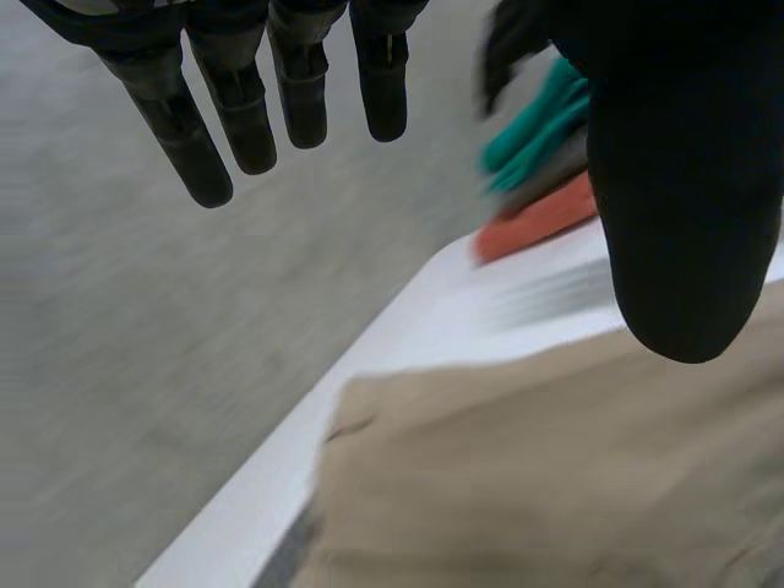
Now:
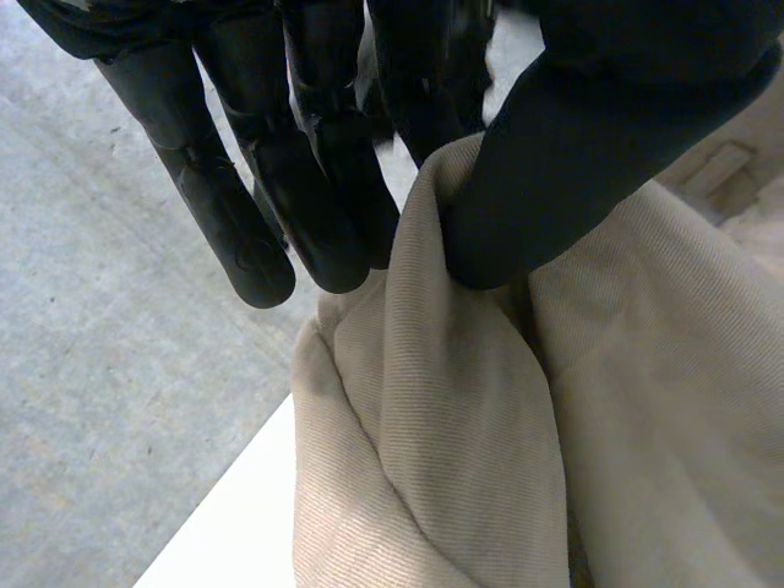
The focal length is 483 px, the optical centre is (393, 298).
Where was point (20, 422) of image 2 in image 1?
out of view
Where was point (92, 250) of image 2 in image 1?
out of view
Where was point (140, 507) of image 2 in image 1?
out of view
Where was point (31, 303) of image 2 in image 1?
out of view
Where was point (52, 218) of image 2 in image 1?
out of view
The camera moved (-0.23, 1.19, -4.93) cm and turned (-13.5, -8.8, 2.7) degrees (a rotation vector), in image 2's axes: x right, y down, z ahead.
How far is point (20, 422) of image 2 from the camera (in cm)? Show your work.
Same point in image 1: out of view, so can't triangulate
Estimated depth: about 57.2 cm
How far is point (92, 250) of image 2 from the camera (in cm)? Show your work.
Same point in image 1: out of view, so can't triangulate
Estimated depth: about 62.1 cm
